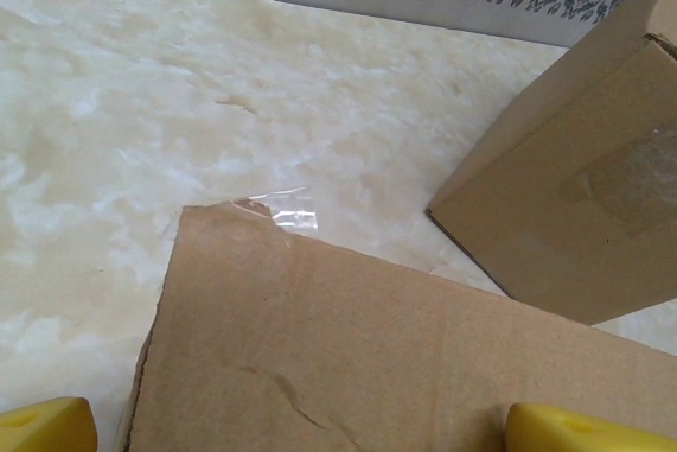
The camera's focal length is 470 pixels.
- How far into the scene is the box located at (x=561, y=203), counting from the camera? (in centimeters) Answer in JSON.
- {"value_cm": 27.5}
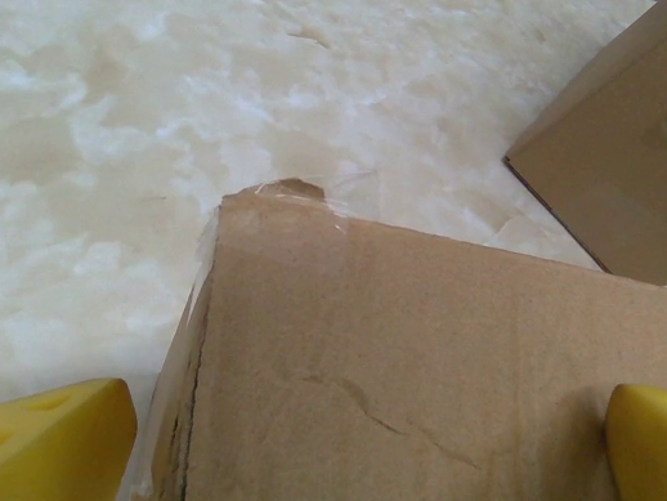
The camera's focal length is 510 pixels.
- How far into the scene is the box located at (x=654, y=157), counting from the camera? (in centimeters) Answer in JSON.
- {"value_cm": 28.3}
